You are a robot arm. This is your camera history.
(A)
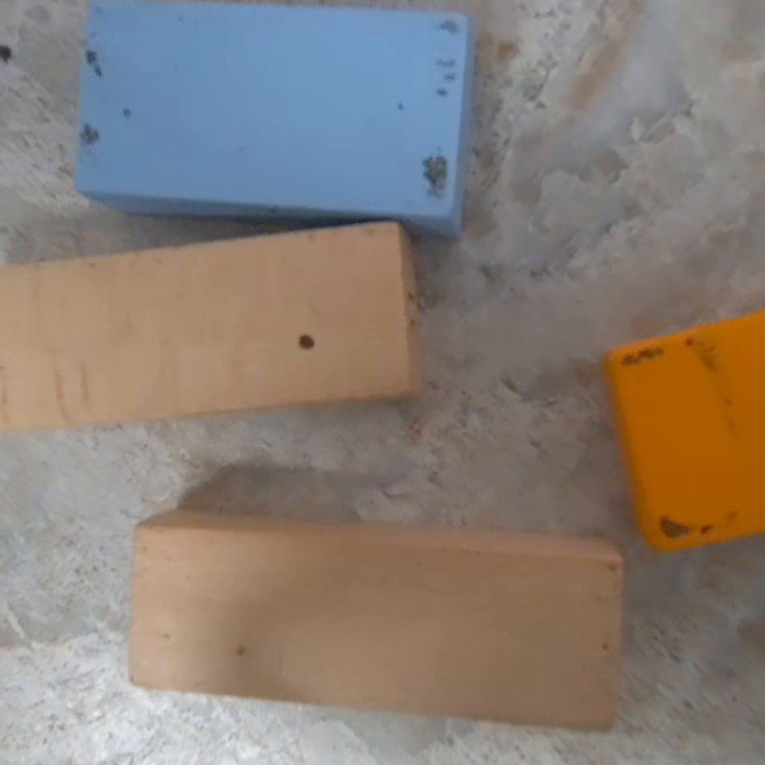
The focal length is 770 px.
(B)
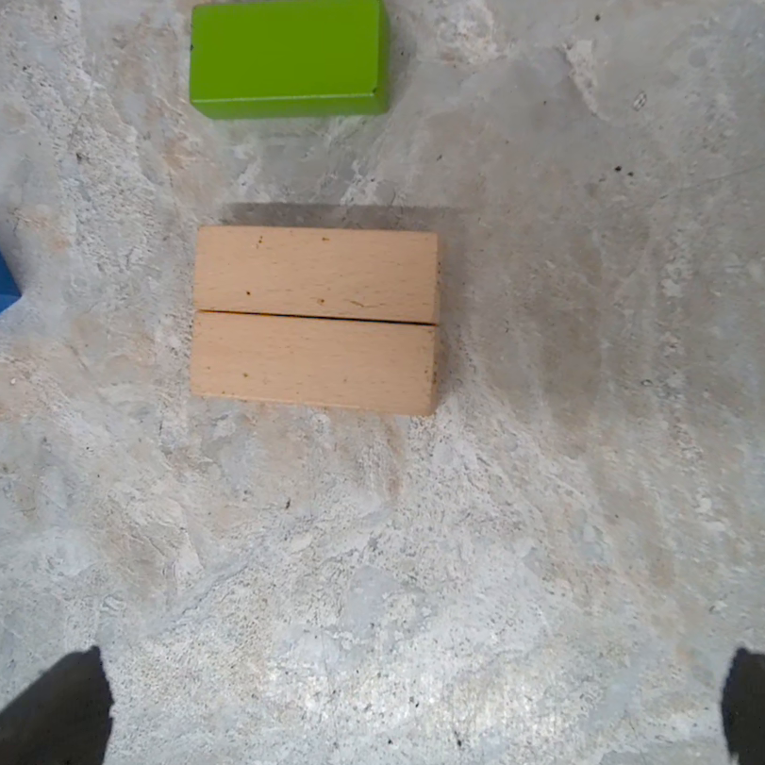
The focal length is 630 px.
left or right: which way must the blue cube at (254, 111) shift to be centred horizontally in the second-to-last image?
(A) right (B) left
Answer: (A) right
